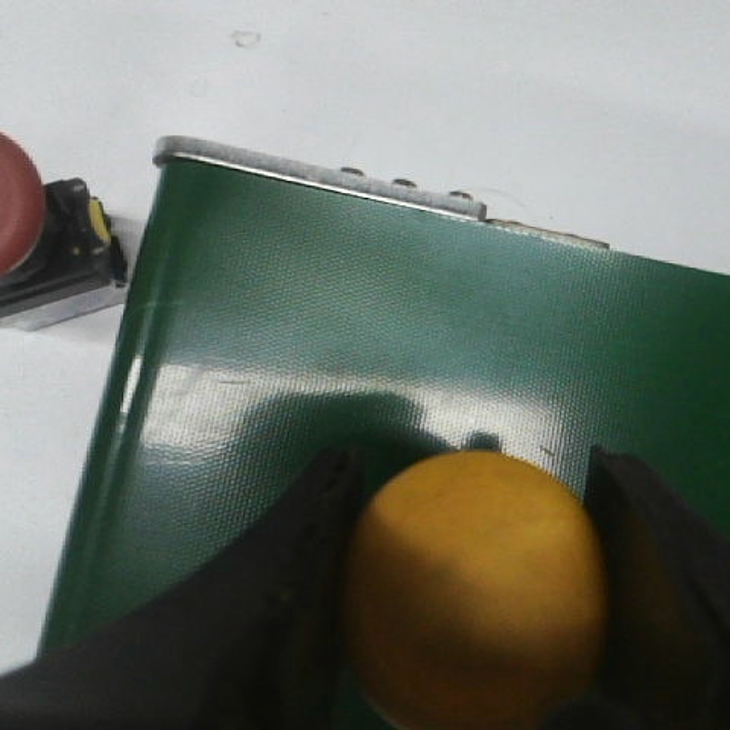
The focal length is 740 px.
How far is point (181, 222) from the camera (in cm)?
17.7
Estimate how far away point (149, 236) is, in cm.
18.0
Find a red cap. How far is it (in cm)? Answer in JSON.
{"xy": [15, 193], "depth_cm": 16.9}
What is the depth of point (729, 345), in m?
0.192
